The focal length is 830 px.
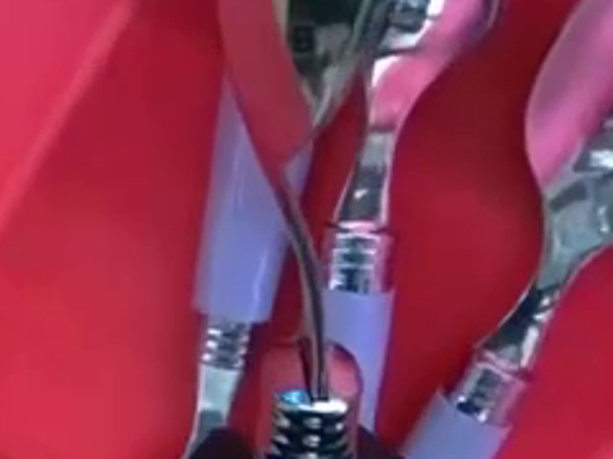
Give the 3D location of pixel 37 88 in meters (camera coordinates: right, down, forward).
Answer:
(-0.045, -0.024, 0.138)

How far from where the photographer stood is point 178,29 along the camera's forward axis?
134 millimetres

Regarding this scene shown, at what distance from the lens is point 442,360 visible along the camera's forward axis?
0.145 meters

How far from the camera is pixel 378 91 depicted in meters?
0.115

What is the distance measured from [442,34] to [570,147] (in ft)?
0.079

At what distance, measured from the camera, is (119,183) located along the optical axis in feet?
0.465

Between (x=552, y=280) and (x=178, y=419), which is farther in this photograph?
(x=178, y=419)

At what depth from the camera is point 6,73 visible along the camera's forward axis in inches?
5.42

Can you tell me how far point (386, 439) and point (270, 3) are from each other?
81 millimetres

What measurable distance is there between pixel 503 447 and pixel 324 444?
75 millimetres

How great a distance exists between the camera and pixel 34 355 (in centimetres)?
15.2

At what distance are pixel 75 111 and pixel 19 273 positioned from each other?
3.2 centimetres

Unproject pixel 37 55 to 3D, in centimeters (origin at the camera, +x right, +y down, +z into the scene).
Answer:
(-4.5, -2.9, 13.7)

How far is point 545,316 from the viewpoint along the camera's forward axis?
0.135 metres

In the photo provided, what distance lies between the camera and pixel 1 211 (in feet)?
0.476

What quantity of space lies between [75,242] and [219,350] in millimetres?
32

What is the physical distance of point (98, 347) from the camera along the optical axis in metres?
0.151

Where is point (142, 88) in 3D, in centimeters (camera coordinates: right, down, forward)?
(-2.7, -2.3, 13.7)

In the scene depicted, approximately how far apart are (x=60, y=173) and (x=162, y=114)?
0.021 m
